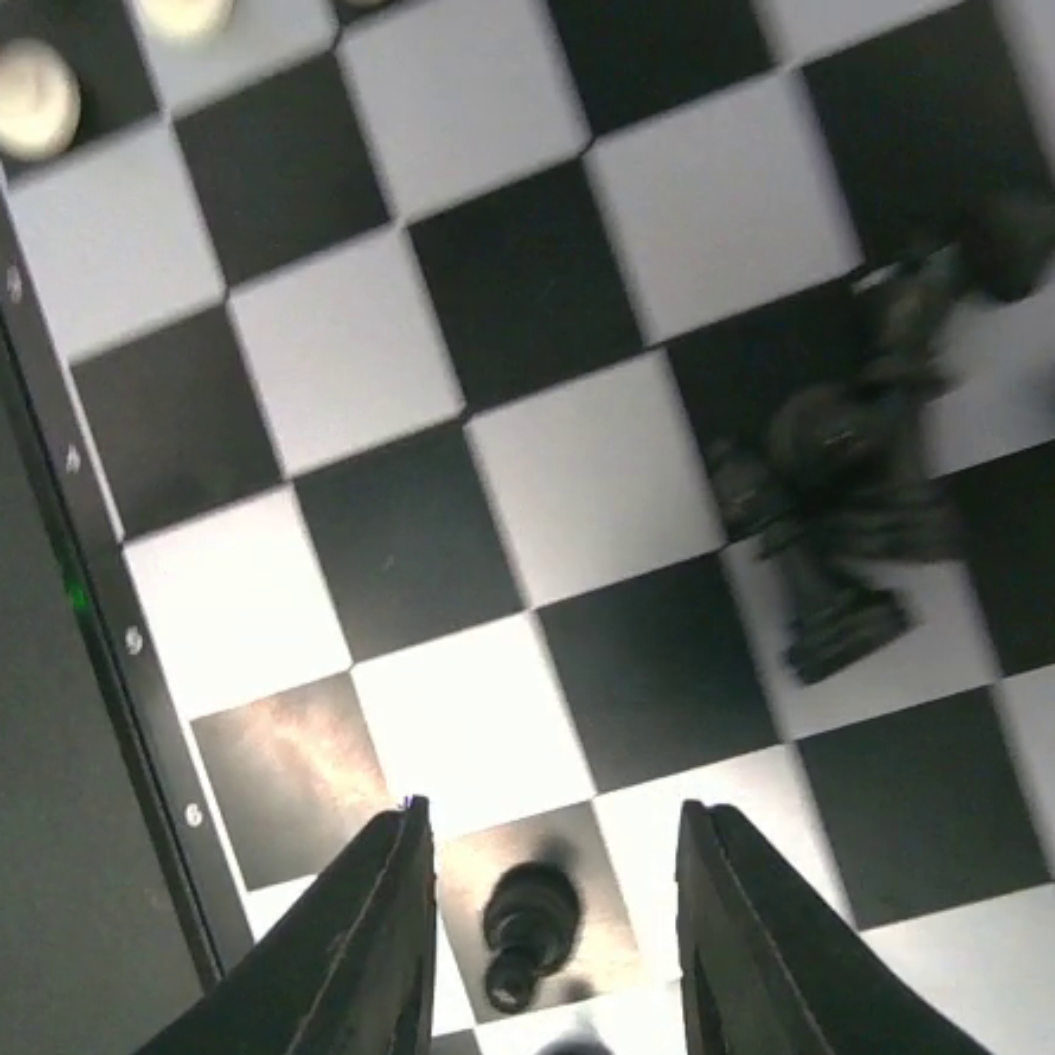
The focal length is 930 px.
- How far back from the lens is the black pawn at (529, 921) (centimetres)? A rough figure will do. Reply in plain English.
- Around 15 centimetres.
